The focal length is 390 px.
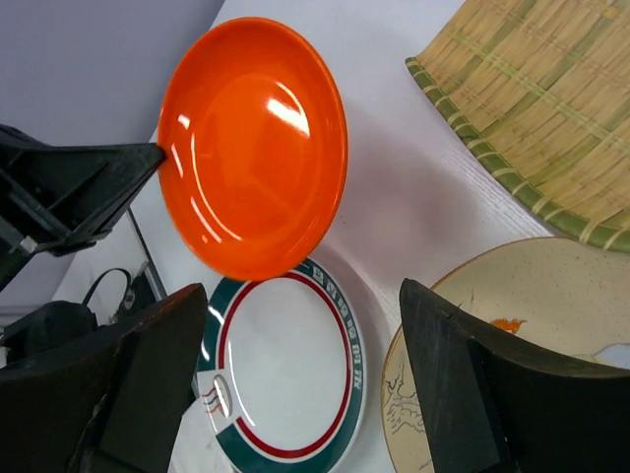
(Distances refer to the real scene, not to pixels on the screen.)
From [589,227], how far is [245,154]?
190mm

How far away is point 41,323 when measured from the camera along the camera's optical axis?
0.375 m

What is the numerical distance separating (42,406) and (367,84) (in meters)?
0.329

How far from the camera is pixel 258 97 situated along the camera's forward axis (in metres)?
0.224

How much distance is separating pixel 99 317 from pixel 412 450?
51.3 centimetres

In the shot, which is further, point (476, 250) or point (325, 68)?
point (476, 250)

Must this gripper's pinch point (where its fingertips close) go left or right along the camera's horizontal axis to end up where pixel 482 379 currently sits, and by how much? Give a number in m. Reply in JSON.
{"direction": "right", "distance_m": 0.038}

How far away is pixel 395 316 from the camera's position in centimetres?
28.7

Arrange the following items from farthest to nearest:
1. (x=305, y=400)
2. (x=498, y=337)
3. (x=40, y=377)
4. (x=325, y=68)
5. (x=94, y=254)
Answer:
1. (x=94, y=254)
2. (x=305, y=400)
3. (x=325, y=68)
4. (x=498, y=337)
5. (x=40, y=377)

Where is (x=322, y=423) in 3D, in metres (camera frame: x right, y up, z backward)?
(0.004, -0.146, -0.307)

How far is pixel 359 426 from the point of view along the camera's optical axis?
0.271 m

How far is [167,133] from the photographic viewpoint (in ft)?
0.864

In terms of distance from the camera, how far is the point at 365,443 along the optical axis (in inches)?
11.33

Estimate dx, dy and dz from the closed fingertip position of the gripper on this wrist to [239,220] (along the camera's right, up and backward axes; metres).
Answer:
(-0.043, 0.031, -0.093)

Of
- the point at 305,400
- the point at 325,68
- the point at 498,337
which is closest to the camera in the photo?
the point at 498,337

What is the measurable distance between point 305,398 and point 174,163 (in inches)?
8.33

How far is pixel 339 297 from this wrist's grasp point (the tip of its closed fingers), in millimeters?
154

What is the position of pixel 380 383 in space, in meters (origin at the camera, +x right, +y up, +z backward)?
(0.047, -0.107, -0.287)

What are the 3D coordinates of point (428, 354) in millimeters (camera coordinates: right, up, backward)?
(32, -33, -113)

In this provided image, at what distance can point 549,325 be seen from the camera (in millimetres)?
219

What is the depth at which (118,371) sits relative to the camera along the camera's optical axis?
0.084 m

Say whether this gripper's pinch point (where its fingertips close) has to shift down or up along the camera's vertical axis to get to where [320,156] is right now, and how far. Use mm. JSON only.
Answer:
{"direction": "up", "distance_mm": 62}

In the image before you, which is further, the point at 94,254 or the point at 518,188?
the point at 94,254

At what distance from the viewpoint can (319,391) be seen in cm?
31.4

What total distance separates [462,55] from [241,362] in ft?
1.041

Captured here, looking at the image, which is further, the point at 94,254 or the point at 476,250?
the point at 94,254

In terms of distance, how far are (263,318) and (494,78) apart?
269 mm
